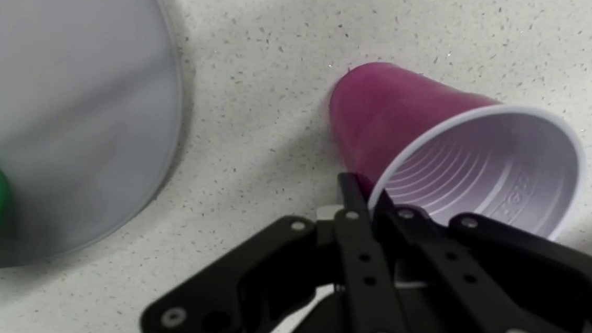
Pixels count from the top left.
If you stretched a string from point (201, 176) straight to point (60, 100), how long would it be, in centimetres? ~9.5 centimetres
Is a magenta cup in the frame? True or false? true
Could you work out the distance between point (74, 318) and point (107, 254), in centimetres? roughly 7.8 centimetres
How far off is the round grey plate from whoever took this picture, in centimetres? The round grey plate sits about 21.2 centimetres away.
